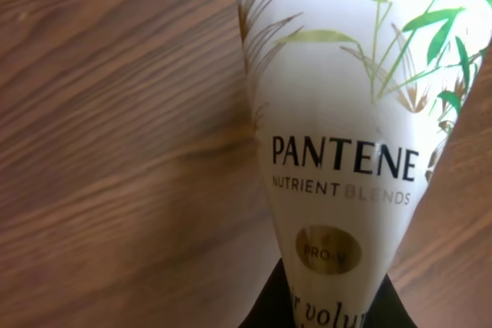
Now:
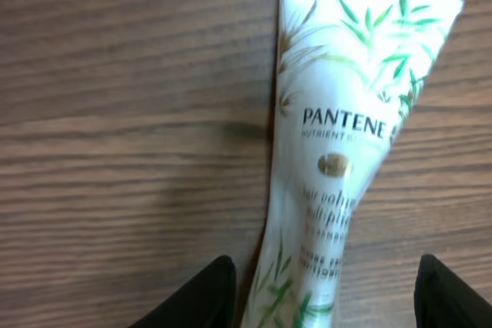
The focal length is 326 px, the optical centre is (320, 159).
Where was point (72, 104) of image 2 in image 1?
[98, 173]
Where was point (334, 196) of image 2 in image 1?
moved
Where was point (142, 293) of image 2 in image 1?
[174, 268]
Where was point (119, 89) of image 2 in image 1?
[121, 156]
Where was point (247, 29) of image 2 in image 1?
[183, 97]
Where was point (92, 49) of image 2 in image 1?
[99, 138]
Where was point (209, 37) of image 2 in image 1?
[162, 109]
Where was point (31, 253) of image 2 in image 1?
[104, 264]
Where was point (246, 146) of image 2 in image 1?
[206, 164]
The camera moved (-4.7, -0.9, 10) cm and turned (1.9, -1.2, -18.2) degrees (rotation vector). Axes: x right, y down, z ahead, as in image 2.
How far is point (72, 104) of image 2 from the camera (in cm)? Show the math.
In image 1: (98, 173)
Lens distortion: small
With the camera's turn undone = (98, 173) rotated by (-1.9, 1.2, 18.2) degrees = (113, 115)
Disparity in x = 113 - 72 = 41 px
Pixels from centre = 113 - 320 = -207 px
Depth = (focal length * move right - pixels from centre * move ahead) / disparity = (326 * (-4.7) - (-207) * 10) / 41 = (-1532.2 - (-2070)) / 41 = 537.8 / 41 = 13.1 cm
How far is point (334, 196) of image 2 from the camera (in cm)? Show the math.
In image 1: it moved, so can't triangulate
Depth by eye: about 11.4 cm
